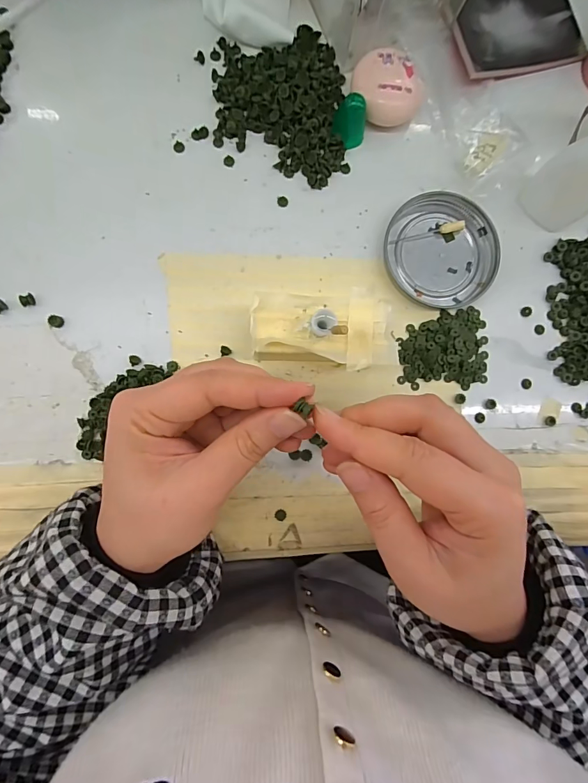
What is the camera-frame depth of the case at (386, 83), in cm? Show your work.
Edge pixels: (386, 48), (386, 129)
Physical size across the view: about 5.5 cm
Size in pixels = 129 - 48 = 81 px
Focal length: about 400 px
Depth = focal length * physical size / size in pixels = 400 * 5.5 / 81 = 27.2 cm
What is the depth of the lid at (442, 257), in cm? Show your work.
Edge pixels: (440, 191), (440, 309)
Physical size across the view: about 8.2 cm
Size in pixels = 309 - 191 = 118 px
Depth = focal length * physical size / size in pixels = 400 * 8.2 / 118 = 27.8 cm
